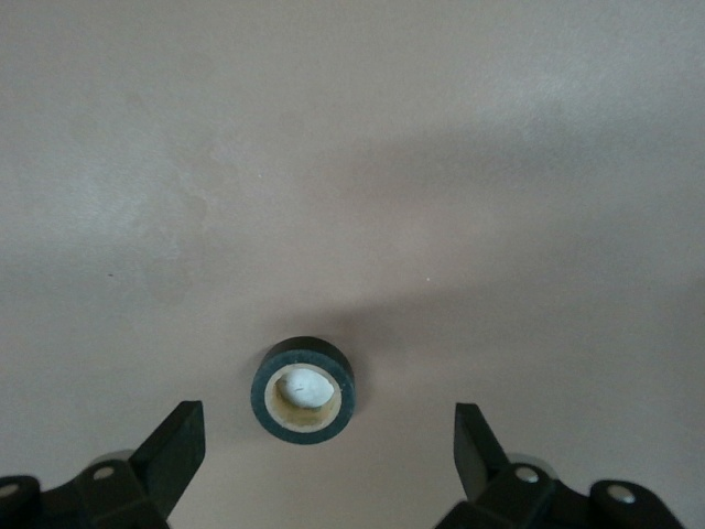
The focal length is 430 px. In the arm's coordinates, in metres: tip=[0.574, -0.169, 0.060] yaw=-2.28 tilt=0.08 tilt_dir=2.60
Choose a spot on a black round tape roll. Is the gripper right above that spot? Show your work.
Black round tape roll: at (302, 397)
Going straight down, the gripper lands at: (333, 377)
Offset right in the picture ~ -0.019 m
Offset up in the picture ~ -0.019 m
Picture right, in the arm's axes = (cos(yaw), sin(yaw)) = (cos(-2.28), sin(-2.28)) = (-0.651, -0.759)
Picture up, in the arm's axes = (-sin(yaw), cos(yaw)) = (0.759, -0.651)
Move = offset right * picture right + offset up * picture up = -0.019 * (-0.651, -0.759) + (-0.019) * (0.759, -0.651) = (-0.002, 0.027) m
New position = tip + move = (0.574, -0.169) + (-0.002, 0.027) = (0.572, -0.142) m
Distance to move = sqrt((-0.002)**2 + 0.027**2) = 0.027 m
Lined up (within 0.02 m)? 0.027 >= 0.02, so no
